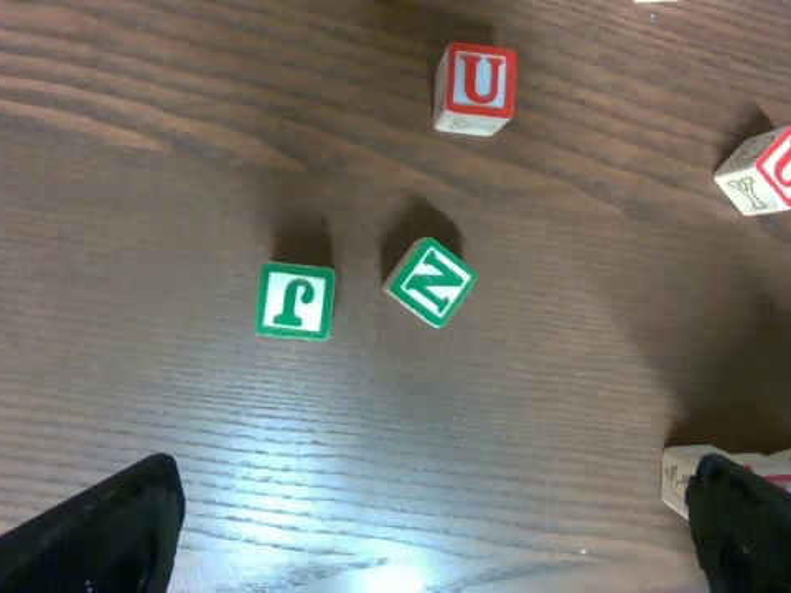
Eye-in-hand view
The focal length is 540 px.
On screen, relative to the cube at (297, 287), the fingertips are lower.
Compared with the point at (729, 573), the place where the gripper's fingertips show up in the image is higher.
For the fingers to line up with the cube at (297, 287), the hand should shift 2 inches left.
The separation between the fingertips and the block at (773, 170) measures 10 inches.
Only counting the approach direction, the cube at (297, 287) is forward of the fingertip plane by 5 inches.
